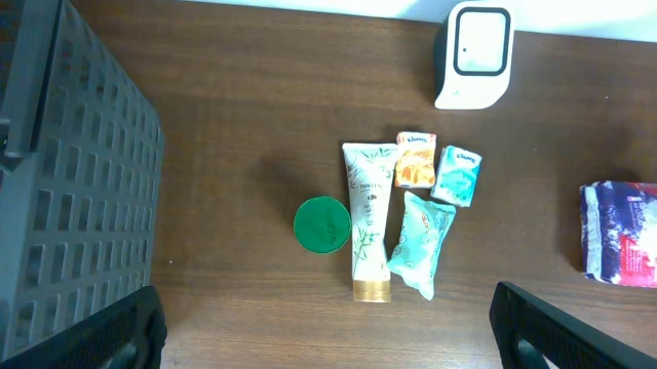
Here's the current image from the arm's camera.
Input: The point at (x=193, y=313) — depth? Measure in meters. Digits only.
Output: 0.437
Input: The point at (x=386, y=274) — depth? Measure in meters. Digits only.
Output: 0.418
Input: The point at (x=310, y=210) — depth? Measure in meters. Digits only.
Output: 0.383
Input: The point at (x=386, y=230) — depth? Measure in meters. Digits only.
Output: 0.469
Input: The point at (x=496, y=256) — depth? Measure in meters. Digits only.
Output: 0.473
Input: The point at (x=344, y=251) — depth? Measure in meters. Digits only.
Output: 0.461
